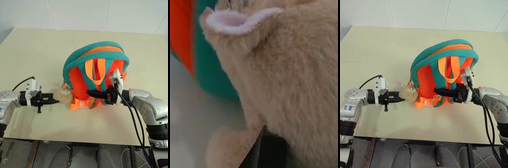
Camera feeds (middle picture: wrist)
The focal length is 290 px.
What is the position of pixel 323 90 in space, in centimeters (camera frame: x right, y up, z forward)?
(1.7, -0.2, 6.7)

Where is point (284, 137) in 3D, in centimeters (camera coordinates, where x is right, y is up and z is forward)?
(0.8, -1.4, 7.2)

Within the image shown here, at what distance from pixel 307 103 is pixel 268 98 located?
0.01 meters

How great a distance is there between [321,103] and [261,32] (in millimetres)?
23

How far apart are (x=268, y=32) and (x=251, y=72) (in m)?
0.01

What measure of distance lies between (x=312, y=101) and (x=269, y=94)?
0.01m

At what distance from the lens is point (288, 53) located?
7.1cm

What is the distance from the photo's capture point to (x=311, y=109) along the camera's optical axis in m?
0.07

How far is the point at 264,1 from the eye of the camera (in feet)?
0.26

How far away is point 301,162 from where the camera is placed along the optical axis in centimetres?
7.2

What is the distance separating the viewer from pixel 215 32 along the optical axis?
7.7cm

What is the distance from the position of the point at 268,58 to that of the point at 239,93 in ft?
0.05

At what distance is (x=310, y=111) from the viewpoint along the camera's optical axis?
0.07m

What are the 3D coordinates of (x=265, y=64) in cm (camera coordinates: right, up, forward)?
(0.3, 0.5, 7.3)

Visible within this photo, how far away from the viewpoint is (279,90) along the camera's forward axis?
7.1cm

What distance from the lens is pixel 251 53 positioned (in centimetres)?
7.5

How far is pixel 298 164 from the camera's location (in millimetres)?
72

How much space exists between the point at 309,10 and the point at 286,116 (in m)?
0.03
